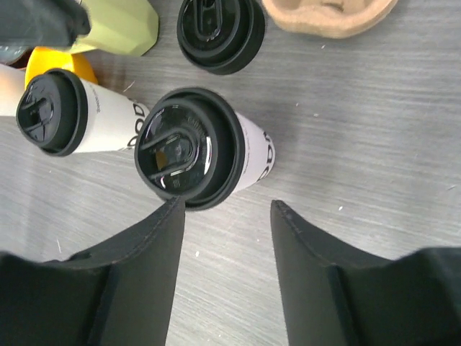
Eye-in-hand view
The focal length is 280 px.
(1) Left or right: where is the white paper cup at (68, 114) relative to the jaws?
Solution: Left
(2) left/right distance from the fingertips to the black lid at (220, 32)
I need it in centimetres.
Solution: Left: 0.9 centimeters
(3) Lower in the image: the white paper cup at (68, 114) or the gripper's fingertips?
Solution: The gripper's fingertips
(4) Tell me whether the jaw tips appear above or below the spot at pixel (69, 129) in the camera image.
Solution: Below
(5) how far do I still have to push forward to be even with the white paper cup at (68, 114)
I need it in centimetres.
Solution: Around 12.5 centimeters
